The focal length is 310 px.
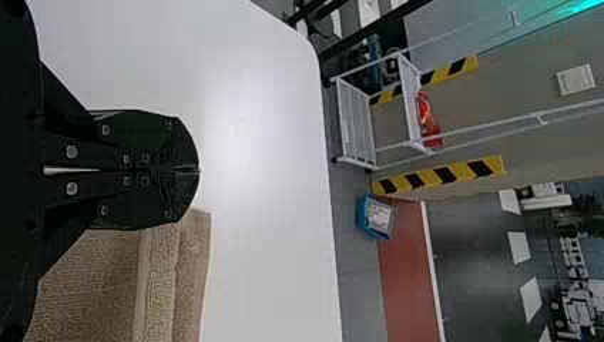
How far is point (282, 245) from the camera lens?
350 millimetres

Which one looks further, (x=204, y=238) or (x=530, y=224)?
(x=530, y=224)

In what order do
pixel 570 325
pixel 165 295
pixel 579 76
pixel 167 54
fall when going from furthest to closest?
pixel 570 325
pixel 579 76
pixel 167 54
pixel 165 295

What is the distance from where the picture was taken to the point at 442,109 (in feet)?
6.148

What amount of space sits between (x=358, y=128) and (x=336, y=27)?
2.625 ft

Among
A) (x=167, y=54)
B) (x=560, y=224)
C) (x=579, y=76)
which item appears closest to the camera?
(x=167, y=54)

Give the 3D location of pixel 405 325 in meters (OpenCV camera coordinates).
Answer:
(0.747, 1.130, 2.219)

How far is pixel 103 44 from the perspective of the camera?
0.256 meters

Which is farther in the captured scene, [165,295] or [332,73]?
[332,73]

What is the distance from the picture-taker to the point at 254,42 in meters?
0.385

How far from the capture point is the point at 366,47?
2383 millimetres

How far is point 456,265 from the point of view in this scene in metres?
3.182

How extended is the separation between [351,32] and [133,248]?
2495mm

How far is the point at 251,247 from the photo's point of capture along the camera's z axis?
0.319 meters

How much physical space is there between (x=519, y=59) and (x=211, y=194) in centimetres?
192.8

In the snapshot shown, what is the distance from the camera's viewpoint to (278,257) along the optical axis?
13.46 inches

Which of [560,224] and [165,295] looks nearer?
[165,295]

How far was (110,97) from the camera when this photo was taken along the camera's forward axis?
25.1 cm

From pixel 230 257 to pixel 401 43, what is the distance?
2.276 metres

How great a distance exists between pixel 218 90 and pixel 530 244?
8673 mm

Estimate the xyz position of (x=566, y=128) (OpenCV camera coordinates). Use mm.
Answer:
(1254, -193, 1449)

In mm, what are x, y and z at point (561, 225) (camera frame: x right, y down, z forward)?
(9583, 2074, 11260)

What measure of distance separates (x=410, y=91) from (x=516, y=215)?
631.4 centimetres
